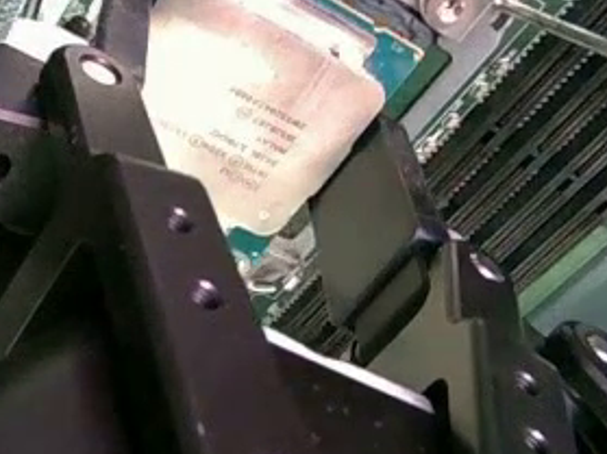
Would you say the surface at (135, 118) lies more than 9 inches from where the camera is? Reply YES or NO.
NO
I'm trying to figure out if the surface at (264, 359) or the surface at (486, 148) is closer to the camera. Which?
the surface at (264, 359)
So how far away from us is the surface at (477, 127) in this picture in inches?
approximately 6.9 inches
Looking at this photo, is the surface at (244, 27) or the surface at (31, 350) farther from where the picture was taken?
the surface at (244, 27)
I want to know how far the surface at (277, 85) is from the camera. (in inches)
approximately 5.9 inches
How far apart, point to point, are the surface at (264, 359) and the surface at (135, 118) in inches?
approximately 1.6 inches
